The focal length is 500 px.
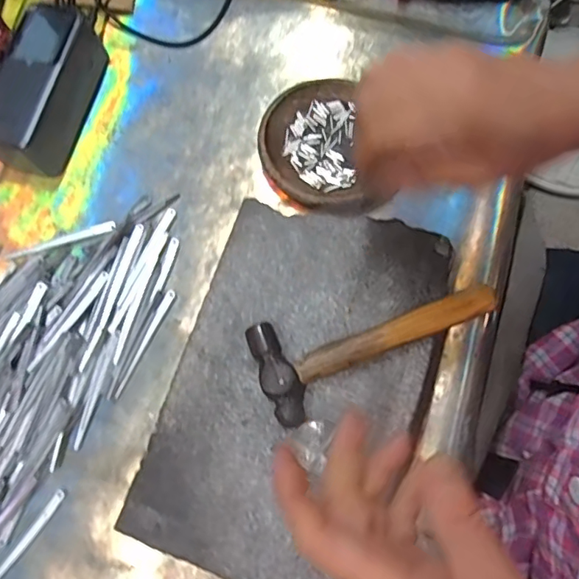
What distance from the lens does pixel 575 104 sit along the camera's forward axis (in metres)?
0.25

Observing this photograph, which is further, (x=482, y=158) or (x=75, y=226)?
(x=75, y=226)

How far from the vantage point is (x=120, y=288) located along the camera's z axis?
0.40 m

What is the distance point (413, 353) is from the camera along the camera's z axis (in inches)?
12.72

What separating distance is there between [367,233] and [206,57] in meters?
0.24

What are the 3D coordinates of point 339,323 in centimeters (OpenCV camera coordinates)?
(3.3, 2.2, 33.2)

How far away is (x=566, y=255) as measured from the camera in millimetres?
499

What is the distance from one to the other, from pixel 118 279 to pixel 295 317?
0.504ft

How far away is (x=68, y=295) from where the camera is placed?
0.40 meters

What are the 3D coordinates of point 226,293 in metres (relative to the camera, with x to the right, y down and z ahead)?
(-0.042, 0.003, 0.340)

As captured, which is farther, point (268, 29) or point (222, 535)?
point (268, 29)

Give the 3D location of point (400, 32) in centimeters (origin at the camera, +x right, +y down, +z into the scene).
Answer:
(9.9, -22.9, 45.2)

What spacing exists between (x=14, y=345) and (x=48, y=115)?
0.18 m

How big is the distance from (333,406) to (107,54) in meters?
0.37

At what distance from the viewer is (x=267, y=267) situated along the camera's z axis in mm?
345

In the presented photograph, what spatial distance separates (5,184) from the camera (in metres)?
0.44

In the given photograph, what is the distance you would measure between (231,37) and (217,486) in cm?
37.7

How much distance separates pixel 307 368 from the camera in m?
0.31

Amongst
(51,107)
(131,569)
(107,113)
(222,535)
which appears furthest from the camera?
(107,113)

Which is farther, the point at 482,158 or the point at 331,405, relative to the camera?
the point at 331,405

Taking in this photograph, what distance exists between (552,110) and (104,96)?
367mm

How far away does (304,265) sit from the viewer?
34.4 cm

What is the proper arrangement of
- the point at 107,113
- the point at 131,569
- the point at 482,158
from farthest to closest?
the point at 107,113
the point at 131,569
the point at 482,158
